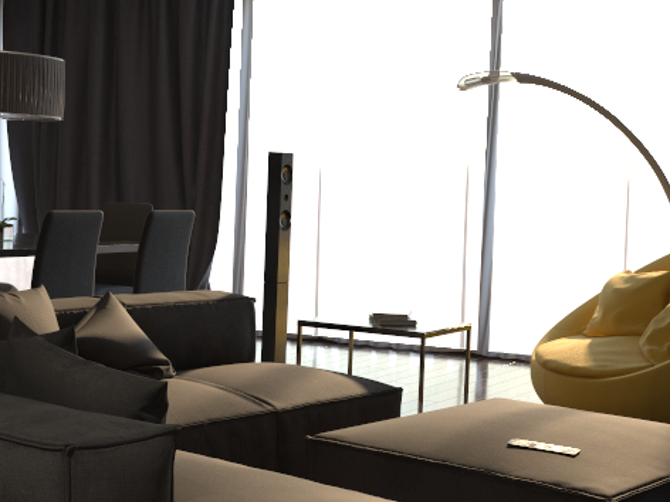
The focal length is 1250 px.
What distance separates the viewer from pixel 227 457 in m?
4.00

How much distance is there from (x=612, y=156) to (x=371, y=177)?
1.69 m

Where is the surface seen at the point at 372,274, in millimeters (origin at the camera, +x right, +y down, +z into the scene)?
(266, 162, 8674)

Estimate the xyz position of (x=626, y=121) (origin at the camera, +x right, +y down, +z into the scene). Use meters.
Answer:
(1.87, -0.83, 7.85)

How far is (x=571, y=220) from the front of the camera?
8.07 metres

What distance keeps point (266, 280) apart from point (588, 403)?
4.99 ft

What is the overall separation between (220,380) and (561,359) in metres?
1.87

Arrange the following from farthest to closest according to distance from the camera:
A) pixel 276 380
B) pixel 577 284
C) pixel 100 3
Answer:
pixel 100 3 > pixel 577 284 > pixel 276 380

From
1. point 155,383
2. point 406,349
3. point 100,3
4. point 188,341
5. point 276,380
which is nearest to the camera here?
point 155,383

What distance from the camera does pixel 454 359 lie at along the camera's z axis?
8236 millimetres

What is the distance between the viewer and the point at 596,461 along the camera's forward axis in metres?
3.42

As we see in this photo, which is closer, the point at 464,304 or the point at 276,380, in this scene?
the point at 276,380

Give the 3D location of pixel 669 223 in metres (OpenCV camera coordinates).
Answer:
(2.12, -0.17, 7.75)

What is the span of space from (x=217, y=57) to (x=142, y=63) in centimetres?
64

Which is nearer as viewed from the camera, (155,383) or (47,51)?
(155,383)

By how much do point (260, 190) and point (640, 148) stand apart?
318cm

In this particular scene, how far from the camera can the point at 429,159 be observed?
8453mm

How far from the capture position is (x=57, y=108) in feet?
21.5

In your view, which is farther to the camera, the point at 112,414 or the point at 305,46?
the point at 305,46

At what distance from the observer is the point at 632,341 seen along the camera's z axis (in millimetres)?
5746

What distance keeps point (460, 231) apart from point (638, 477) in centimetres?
510

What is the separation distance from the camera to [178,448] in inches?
152

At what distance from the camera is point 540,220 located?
8.11m
